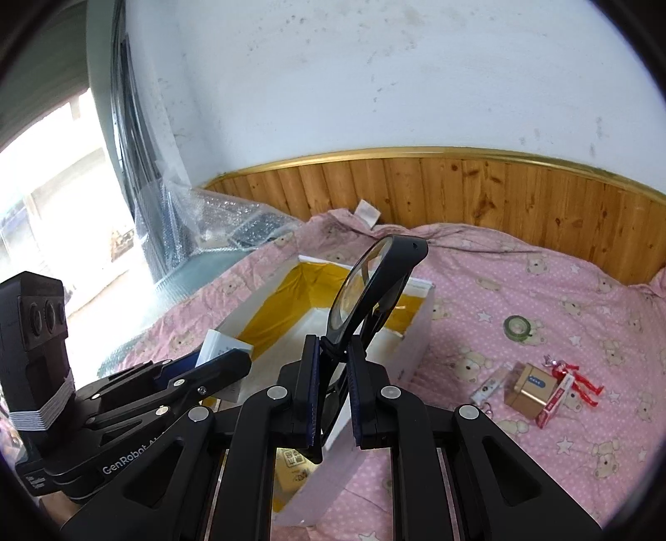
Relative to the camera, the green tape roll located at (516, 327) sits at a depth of 325 millimetres.
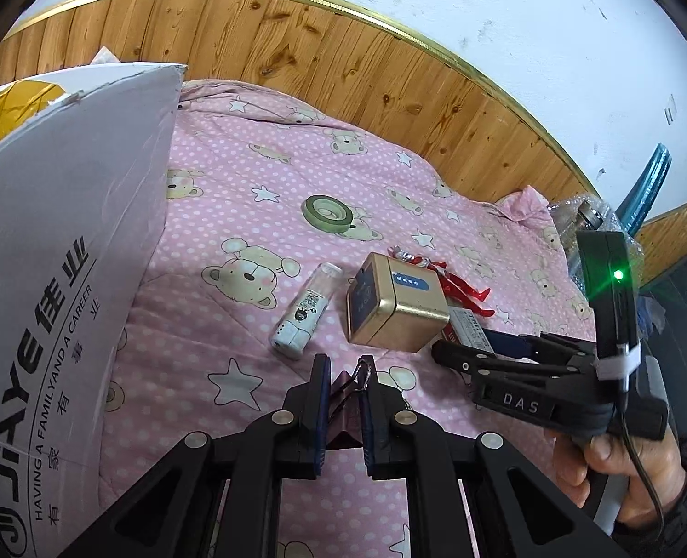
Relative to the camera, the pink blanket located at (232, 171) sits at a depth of 261 millimetres.
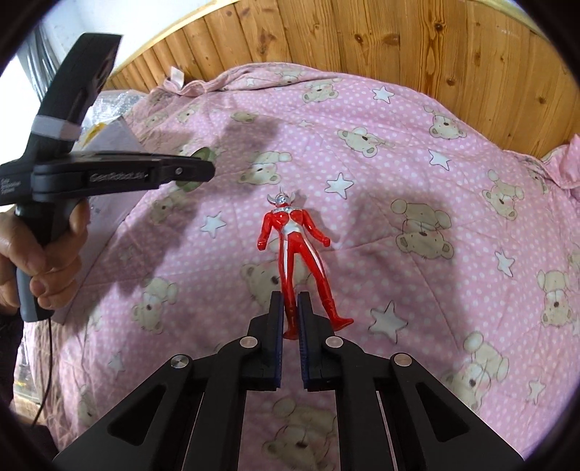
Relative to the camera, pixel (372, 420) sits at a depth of 42 millimetres.
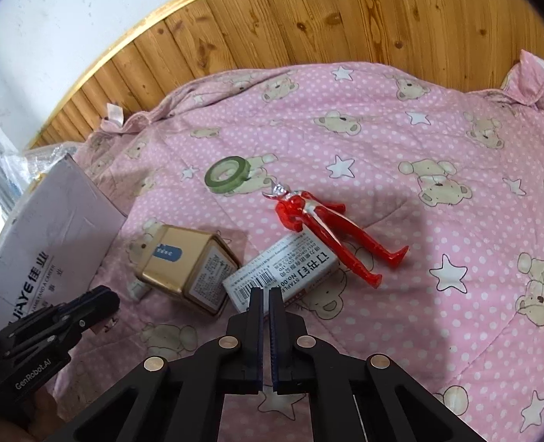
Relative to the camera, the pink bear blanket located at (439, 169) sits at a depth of 169 millimetres.
